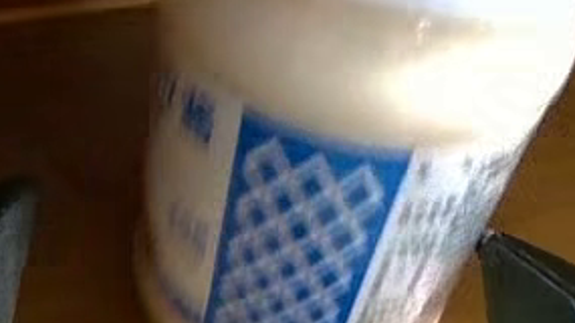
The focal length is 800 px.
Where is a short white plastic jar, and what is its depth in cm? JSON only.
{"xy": [376, 49], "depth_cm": 8.7}
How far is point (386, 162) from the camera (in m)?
0.10
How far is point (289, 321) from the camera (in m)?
0.12
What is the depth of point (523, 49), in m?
0.09
